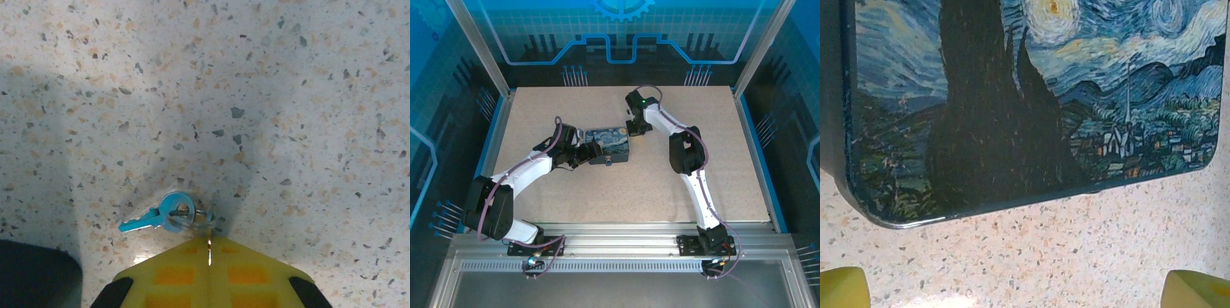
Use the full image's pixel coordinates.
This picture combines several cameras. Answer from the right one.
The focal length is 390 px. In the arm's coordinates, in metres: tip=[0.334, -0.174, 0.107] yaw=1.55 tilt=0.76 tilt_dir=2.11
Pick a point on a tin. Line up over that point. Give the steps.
Tin: at (1030, 47)
Spot straight below the gripper: (878, 207)
Error right in the picture ≈ 0.021 m
Error up in the picture ≈ 0.060 m
Picture right, in the arm's axes = (cos(yaw), sin(yaw)) = (cos(1.55), sin(1.55)) = (0.021, 1.000)
Picture up, in the arm's axes = (-sin(yaw), cos(yaw)) = (-1.000, 0.021)
Move = error right × picture right + error up × picture up = 0.021 × (0.021, 1.000) + 0.060 × (-1.000, 0.021) = (-0.060, 0.022) m
Target = tip + move = (0.334, -0.174) + (-0.060, 0.022) = (0.274, -0.152) m
Length of the move = √((-0.060)² + 0.022²) = 0.064 m
Lined up before moving (within 0.02 m)? 0.064 ≥ 0.02, so no
